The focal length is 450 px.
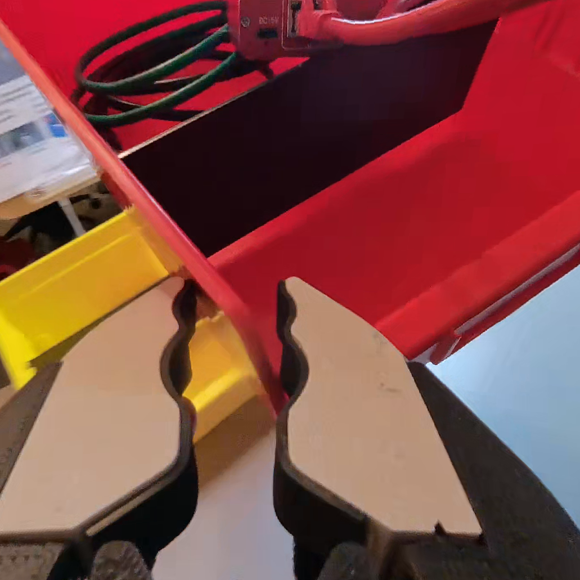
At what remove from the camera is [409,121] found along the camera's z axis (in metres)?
0.238

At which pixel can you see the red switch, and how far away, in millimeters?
(282, 22), 188 millimeters

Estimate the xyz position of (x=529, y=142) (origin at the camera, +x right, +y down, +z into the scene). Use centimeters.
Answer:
(11.5, -7.2, 24.5)

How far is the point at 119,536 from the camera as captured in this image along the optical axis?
61 millimetres

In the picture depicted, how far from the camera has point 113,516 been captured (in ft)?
0.198

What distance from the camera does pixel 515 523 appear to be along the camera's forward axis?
0.067 metres

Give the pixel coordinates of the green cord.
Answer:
(156, 72)

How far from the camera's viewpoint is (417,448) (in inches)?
3.04

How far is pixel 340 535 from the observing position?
2.63 inches

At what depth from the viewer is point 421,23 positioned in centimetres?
14.8

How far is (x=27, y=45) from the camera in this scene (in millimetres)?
253

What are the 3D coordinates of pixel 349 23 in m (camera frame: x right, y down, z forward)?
(0.018, -0.090, 0.164)
